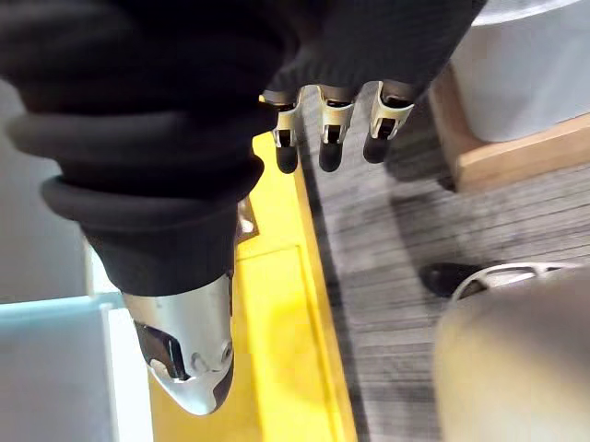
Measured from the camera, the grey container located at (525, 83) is 22.4 cm away.
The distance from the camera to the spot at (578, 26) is 15.8 cm.
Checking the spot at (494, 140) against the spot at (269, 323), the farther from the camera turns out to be the spot at (269, 323).
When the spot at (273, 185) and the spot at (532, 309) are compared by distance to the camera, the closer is the spot at (532, 309).
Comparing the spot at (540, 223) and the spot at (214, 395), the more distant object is the spot at (540, 223).
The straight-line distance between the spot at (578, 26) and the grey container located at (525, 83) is 6.9 cm.
